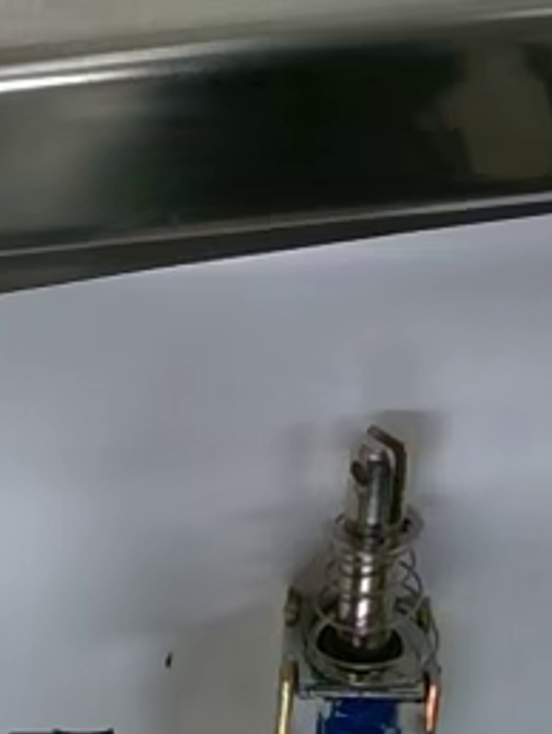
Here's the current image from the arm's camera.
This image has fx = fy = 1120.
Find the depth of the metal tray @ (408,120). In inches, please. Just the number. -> 3.8
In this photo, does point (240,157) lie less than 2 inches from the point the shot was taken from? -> No
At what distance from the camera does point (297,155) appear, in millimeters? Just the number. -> 98
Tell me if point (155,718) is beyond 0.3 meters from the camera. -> No
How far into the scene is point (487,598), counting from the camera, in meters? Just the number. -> 0.121
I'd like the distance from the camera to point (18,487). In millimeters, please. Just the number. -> 113
